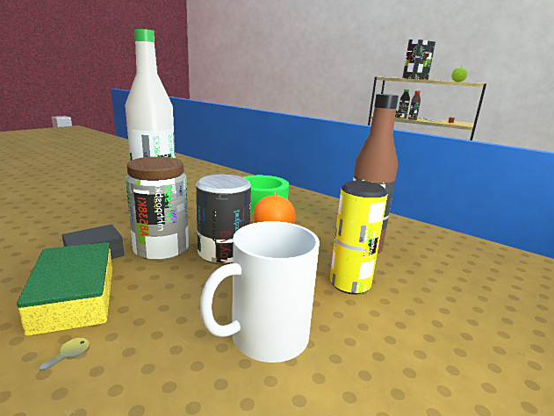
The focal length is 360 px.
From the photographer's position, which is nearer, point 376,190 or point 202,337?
point 202,337

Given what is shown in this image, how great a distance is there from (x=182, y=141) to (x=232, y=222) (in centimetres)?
92.0

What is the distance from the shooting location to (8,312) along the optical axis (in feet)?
1.253

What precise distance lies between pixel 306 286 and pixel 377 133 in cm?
27.0

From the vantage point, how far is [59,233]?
555mm

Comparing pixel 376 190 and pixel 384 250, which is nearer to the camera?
pixel 376 190

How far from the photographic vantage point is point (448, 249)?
57.9 centimetres

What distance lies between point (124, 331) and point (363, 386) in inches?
9.39

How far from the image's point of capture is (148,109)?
1.886ft

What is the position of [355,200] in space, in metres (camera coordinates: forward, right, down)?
(0.403, 0.087, -0.008)

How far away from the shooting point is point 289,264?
11.84 inches

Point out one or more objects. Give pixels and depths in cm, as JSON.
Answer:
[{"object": "key", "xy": [68, 352], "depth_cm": 33.0}, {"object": "mug", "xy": [268, 290], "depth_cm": 30.9}, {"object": "can", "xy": [220, 215], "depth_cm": 46.6}, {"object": "sponge", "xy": [67, 289], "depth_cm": 35.9}]

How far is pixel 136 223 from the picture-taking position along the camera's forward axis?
0.475 metres

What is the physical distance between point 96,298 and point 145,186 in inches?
5.92

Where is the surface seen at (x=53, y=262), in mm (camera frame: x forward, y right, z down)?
(403, -250, 62)

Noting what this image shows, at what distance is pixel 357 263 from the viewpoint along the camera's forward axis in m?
0.427

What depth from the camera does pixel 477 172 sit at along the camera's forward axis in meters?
0.746

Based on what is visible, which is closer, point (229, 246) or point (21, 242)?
point (229, 246)
